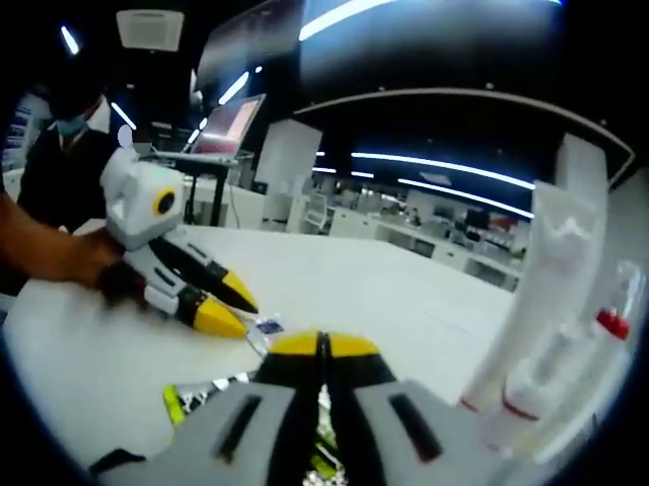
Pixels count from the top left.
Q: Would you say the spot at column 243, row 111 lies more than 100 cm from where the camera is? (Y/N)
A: N
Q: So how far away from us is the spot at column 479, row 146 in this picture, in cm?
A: The depth is 276.5 cm.
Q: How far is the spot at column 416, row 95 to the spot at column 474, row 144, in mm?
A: About 1461 mm, straight-line.
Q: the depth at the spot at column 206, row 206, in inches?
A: Around 76.6 in.
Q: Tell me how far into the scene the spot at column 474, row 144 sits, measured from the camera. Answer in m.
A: It's about 2.807 m away.
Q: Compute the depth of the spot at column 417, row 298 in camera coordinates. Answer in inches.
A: That's 14.9 in.
